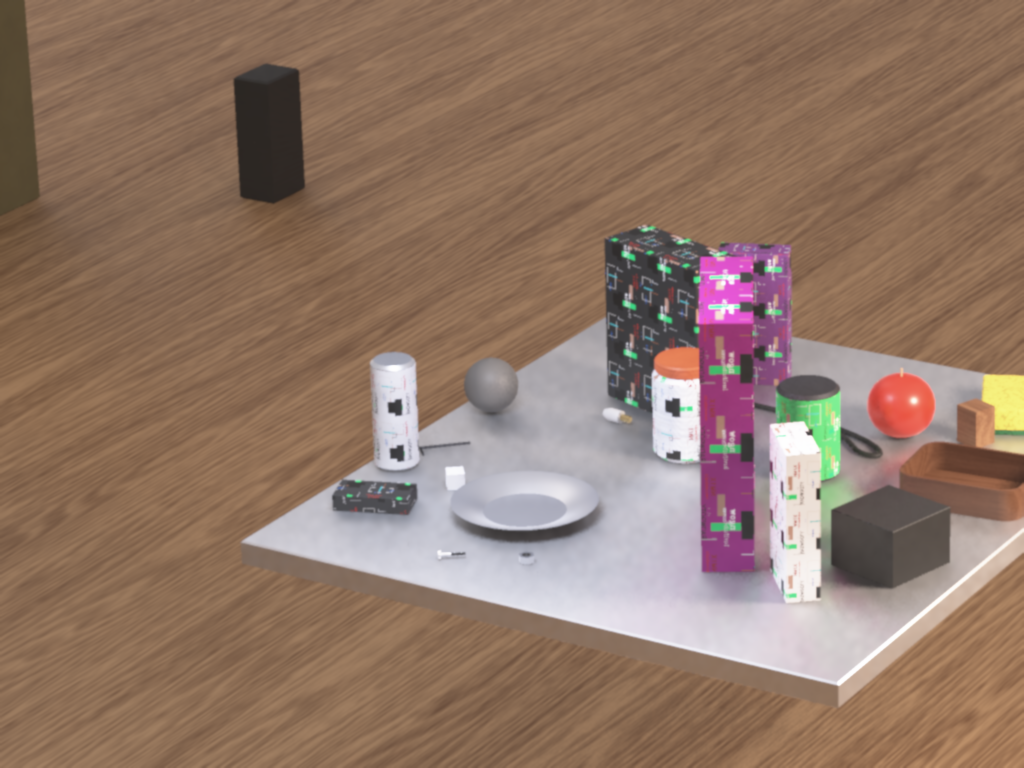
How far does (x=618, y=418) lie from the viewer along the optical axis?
4772mm

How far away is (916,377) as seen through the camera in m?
4.697

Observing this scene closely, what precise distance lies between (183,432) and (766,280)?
2081 mm

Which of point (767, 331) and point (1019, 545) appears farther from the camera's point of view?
point (767, 331)

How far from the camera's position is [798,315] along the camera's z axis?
7138mm

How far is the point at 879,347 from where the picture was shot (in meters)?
6.979

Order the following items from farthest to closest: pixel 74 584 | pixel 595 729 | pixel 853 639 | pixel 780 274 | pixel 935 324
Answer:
pixel 935 324 > pixel 74 584 > pixel 595 729 > pixel 780 274 > pixel 853 639

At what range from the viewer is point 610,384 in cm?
485.2

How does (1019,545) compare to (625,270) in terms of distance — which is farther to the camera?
(625,270)

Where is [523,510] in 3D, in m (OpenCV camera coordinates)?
(0.013, 0.145, 4.533)

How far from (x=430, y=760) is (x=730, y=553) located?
4.238ft

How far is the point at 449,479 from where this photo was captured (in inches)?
181.00

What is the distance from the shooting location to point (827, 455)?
4580 mm

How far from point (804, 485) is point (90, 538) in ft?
7.522

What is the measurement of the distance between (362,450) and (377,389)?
6.531ft

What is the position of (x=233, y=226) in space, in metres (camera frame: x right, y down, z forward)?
(-0.541, -0.306, 7.677)

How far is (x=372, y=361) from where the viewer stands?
182.23 inches
